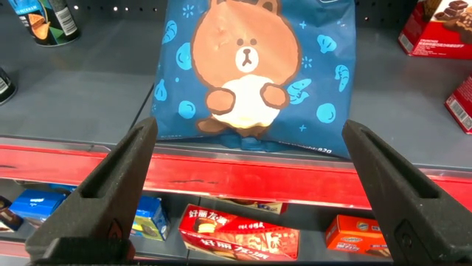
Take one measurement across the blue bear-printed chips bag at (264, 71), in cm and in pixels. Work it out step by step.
True span ≈ 16.4 cm
Edge pixels: (159, 64), (352, 78)
Span in the image = sqrt((352 - 159)^2 + (78 - 64)^2) = 194 px
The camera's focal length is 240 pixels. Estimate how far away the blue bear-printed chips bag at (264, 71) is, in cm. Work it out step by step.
Distance = focal length * true span / span in the image = 240 * 16.4 / 194 = 20.3 cm
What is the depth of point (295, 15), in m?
0.194
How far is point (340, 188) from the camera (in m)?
0.231
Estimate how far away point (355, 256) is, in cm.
55.9
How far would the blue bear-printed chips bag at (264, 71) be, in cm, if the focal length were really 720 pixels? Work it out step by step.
Distance = focal length * true span / span in the image = 720 * 16.4 / 194 = 60.9 cm
